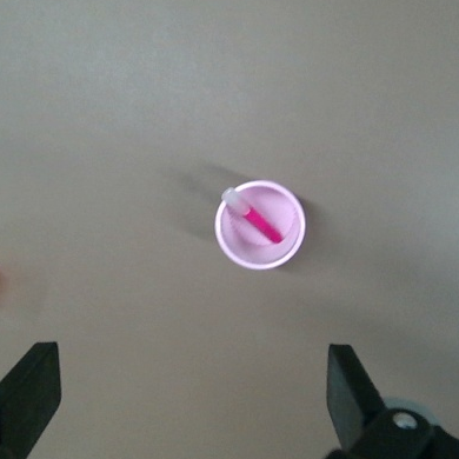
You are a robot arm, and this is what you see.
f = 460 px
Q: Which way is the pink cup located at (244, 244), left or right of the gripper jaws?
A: Right.
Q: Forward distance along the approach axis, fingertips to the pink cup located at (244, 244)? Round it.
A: Approximately 15 inches.
